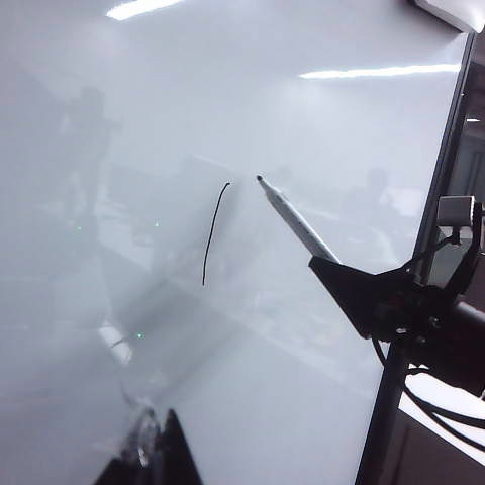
the whiteboard @ (x=60, y=141) or the pen @ (x=309, y=237) closer to fingers
[1] the pen
[2] the whiteboard
2

